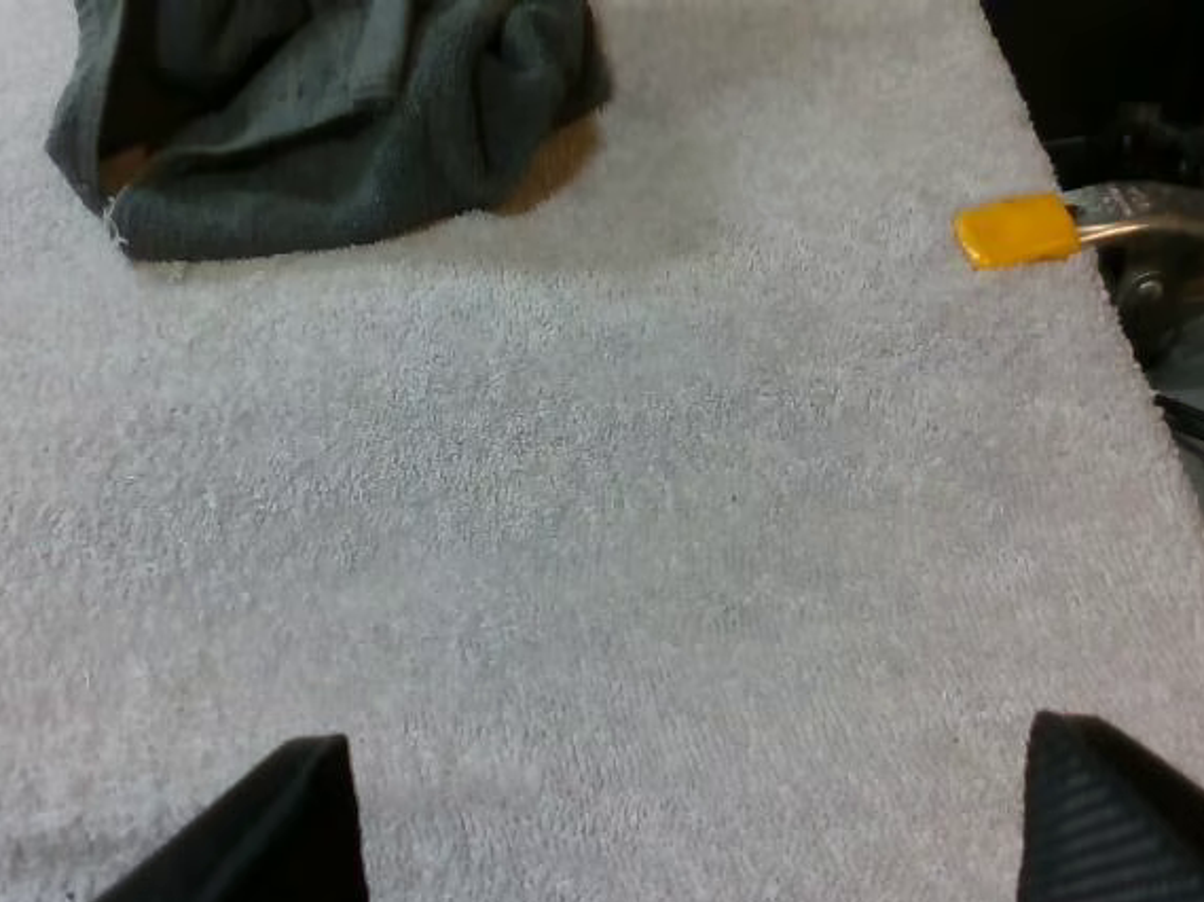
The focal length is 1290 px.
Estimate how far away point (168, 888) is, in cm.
8.4
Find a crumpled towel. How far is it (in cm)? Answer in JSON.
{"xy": [322, 106], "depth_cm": 41.7}
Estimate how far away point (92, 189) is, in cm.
42.5
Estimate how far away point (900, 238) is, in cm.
40.2
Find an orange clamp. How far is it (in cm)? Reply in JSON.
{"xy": [1103, 223], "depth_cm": 39.5}
